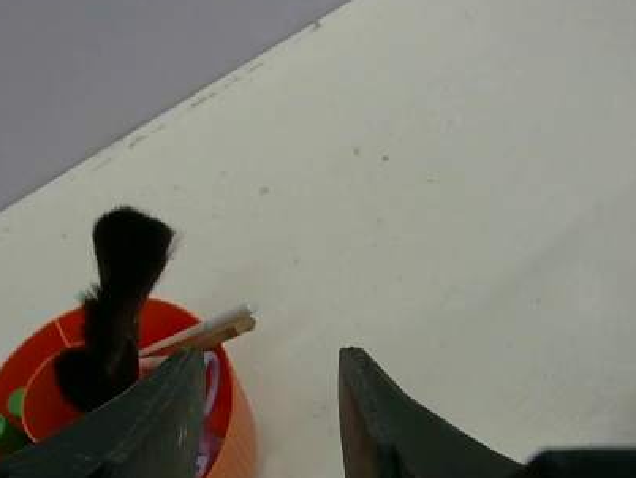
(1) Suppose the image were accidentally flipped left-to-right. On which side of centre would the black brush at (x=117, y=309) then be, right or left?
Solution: Right.
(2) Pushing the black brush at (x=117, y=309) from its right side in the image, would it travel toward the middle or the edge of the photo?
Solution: The edge.
